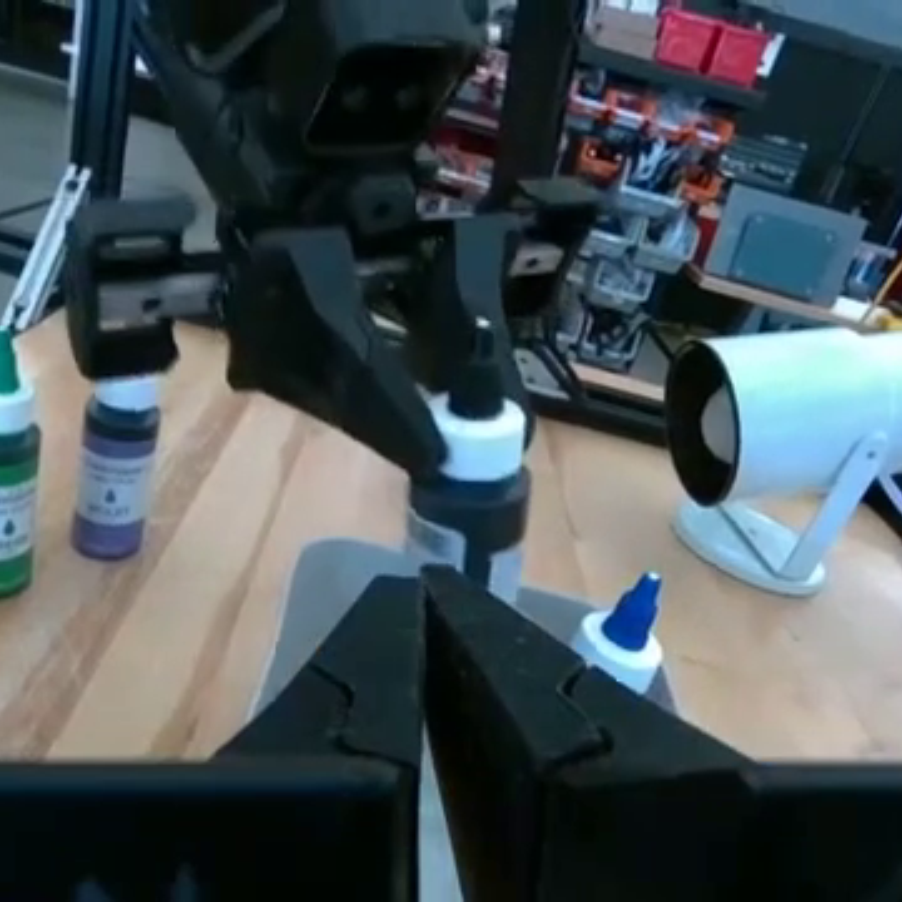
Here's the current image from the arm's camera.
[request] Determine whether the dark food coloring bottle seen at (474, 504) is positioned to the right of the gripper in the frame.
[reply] Yep.
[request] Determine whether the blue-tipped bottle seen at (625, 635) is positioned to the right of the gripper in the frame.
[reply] Yep.
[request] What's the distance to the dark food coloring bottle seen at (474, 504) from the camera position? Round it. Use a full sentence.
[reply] Seen from the camera, the dark food coloring bottle seen at (474, 504) lies at a depth of 22 centimetres.
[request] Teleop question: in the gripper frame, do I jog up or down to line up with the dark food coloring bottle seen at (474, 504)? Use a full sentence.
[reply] To aim directly at the dark food coloring bottle seen at (474, 504), the end effector must shift, in its own frame, down.
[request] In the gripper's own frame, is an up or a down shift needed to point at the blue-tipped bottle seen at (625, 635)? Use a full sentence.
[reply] To aim directly at the blue-tipped bottle seen at (625, 635), the end effector must shift, in its own frame, down.
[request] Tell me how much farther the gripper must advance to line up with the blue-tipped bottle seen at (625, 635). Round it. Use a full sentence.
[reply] The forward offset of the blue-tipped bottle seen at (625, 635) from the gripper's fingertips along the gripper's axis is 13 centimetres.
